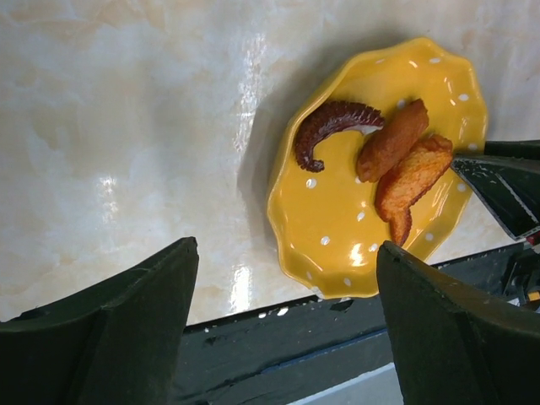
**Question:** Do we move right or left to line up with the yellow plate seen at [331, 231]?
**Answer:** right

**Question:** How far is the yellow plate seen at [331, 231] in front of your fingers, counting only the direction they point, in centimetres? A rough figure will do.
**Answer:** 8

